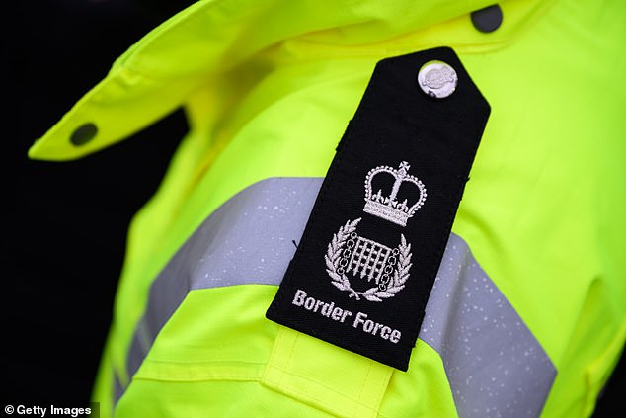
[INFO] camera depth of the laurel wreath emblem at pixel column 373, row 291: 37 cm
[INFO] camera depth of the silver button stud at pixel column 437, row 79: 39 cm
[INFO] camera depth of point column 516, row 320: 39 cm
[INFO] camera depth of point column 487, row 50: 40 cm
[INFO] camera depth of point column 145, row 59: 41 cm
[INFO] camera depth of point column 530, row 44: 41 cm
